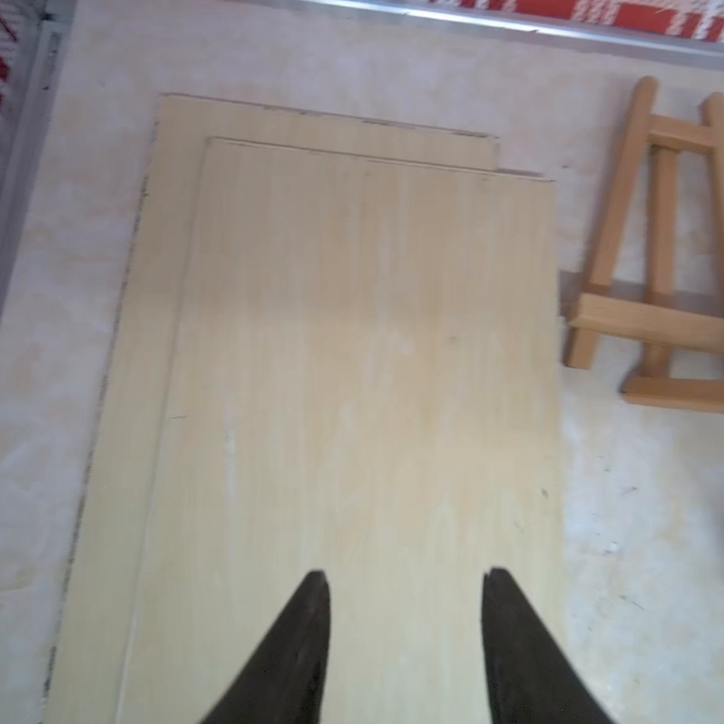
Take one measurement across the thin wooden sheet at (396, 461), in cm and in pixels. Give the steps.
True size: about 30.6 cm
Endpoints: (161, 433), (559, 482)
Size in the image = sqrt((559 - 161)^2 + (482 - 433)^2) = 401 px
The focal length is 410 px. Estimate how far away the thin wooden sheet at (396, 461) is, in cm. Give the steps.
Depth = focal length * true size / size in the image = 410 * 30.6 / 401 = 31.3 cm
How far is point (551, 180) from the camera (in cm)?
37.2
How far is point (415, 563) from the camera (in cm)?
30.9
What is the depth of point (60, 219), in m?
0.339
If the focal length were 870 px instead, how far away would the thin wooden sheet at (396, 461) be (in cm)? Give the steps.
Depth = focal length * true size / size in the image = 870 * 30.6 / 401 = 66.4 cm
